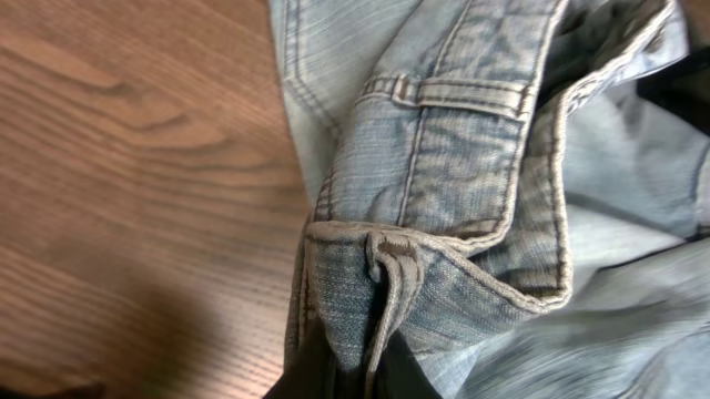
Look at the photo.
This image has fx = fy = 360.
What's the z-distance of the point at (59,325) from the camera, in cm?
22.2
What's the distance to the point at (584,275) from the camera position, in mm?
224
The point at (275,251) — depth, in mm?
235
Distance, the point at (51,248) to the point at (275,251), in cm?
13.4
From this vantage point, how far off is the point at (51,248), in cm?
21.7
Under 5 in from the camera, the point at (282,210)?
Nope
